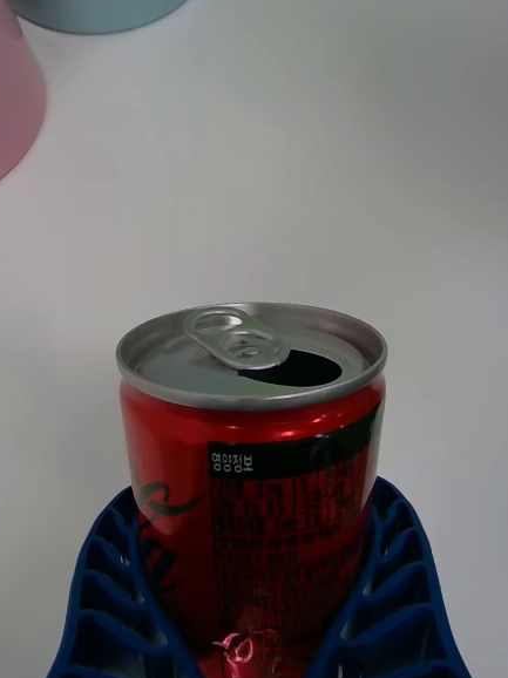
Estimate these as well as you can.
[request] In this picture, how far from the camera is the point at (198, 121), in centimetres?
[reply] About 26.9 centimetres from the camera.
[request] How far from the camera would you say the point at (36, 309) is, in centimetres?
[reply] Somewhere near 23.6 centimetres.
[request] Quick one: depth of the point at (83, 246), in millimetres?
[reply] About 245 millimetres from the camera.
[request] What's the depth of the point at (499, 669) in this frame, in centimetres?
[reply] Approximately 18.1 centimetres.
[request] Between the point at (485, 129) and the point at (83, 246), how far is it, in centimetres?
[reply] Estimated: 23.5 centimetres.
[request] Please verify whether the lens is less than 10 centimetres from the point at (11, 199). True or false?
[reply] False.
